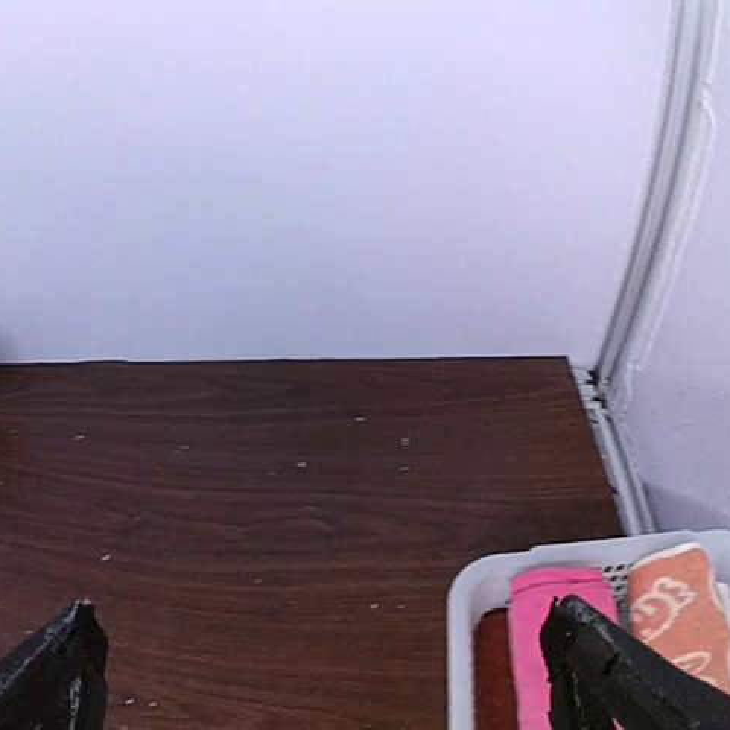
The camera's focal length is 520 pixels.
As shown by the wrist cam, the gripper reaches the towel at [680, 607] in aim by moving down.
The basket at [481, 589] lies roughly 272mm from the fingertips.
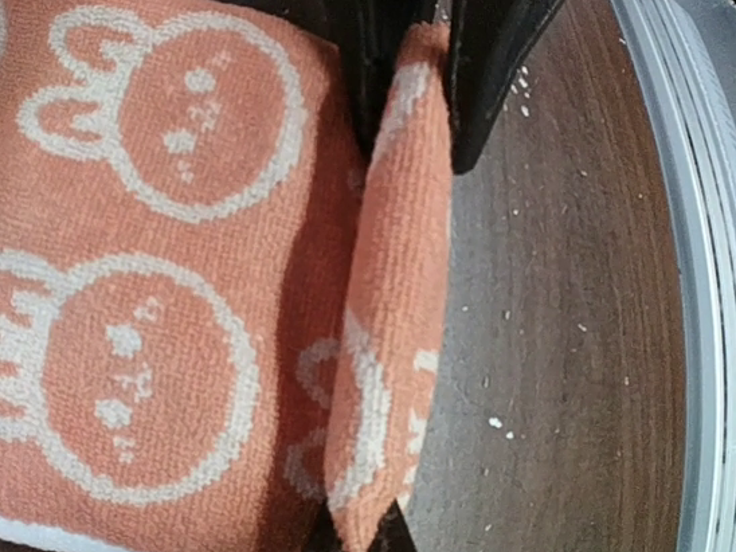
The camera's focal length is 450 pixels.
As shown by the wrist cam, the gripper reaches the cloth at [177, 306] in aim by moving up.
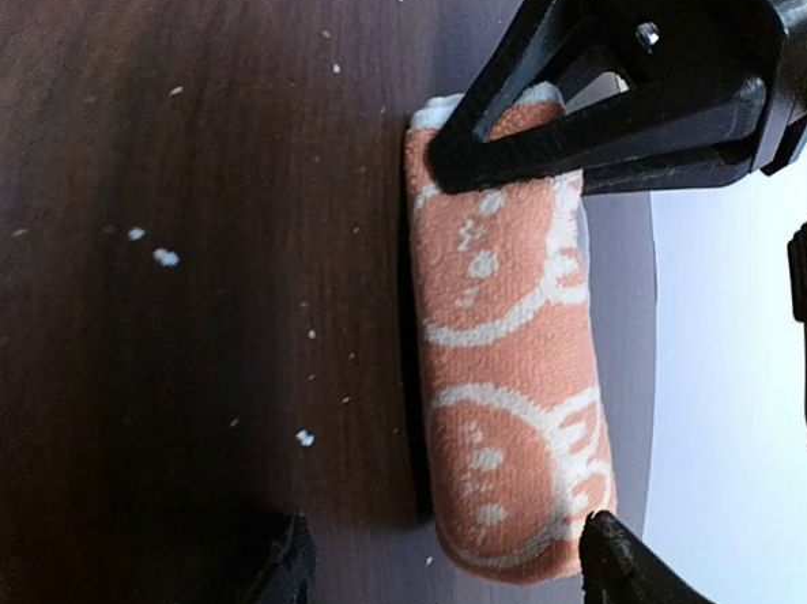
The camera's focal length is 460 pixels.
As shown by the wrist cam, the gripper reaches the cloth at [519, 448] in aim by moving up.
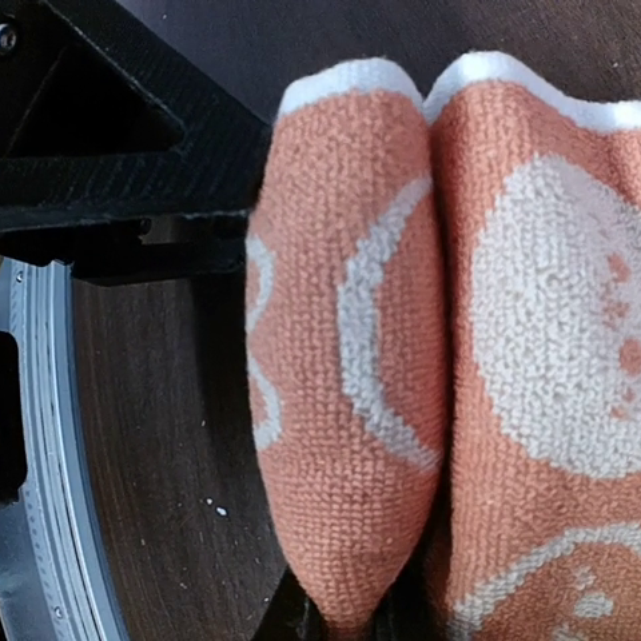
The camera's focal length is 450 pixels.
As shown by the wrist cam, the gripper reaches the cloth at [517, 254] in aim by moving up.
